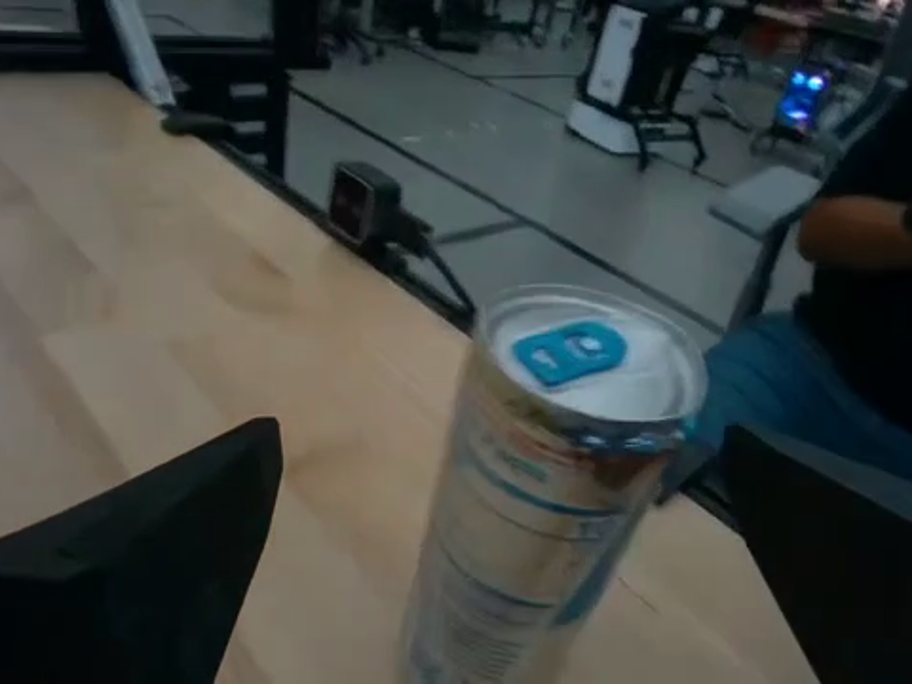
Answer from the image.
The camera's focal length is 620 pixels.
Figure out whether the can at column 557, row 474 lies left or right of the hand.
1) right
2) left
1)
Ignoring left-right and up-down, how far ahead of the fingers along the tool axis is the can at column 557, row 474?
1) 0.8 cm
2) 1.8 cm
2)
